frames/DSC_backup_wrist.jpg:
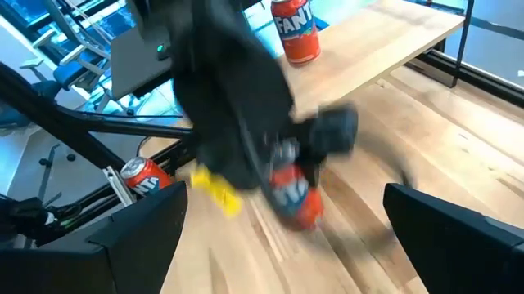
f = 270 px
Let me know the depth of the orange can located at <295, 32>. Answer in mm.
441 mm.
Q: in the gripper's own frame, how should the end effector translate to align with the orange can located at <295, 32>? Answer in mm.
Right by 35 mm, up by 80 mm.
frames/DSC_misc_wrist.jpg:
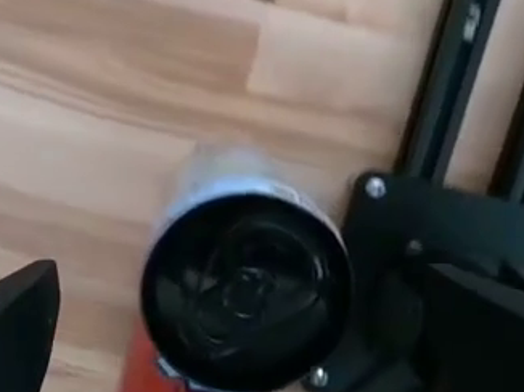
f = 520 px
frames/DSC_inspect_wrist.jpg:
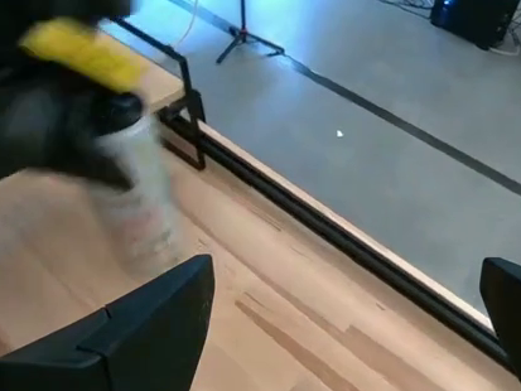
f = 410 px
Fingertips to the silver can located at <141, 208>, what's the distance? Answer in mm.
234 mm.
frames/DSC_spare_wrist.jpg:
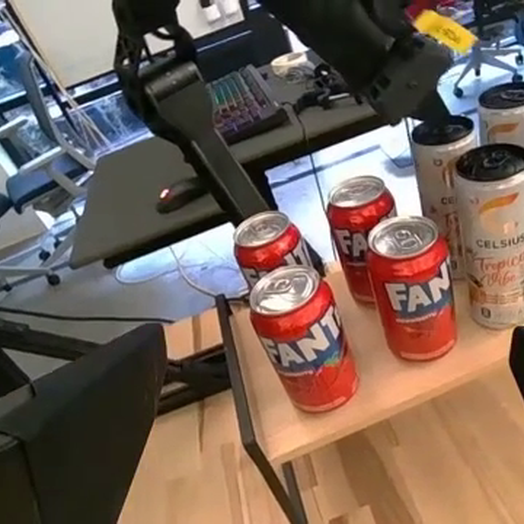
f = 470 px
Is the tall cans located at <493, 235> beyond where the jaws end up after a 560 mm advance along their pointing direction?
No.
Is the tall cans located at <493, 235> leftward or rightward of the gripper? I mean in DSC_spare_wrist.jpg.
Right.
